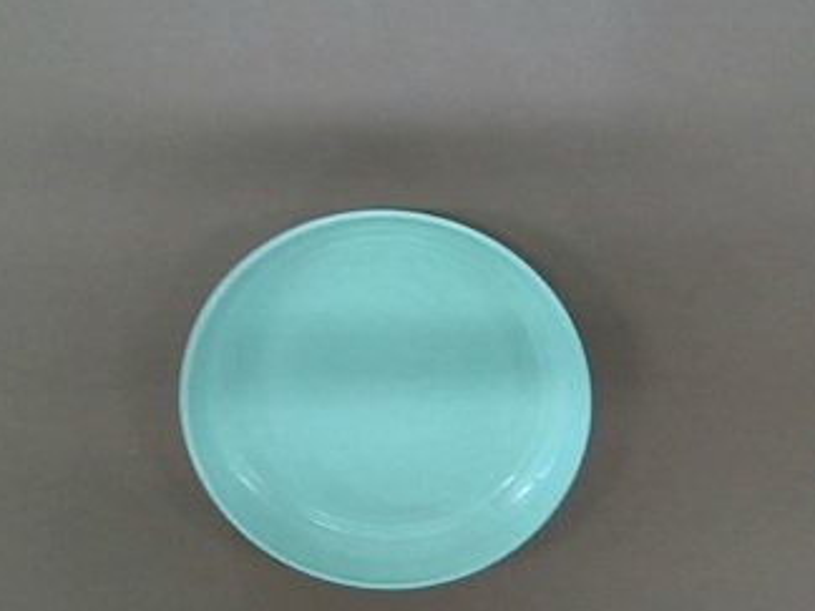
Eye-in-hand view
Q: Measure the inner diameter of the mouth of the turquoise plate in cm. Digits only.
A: 18.6
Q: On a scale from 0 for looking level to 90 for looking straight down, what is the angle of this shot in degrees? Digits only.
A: 73
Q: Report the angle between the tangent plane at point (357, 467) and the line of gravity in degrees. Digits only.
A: 89
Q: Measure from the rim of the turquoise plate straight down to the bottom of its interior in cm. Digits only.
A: 1.9
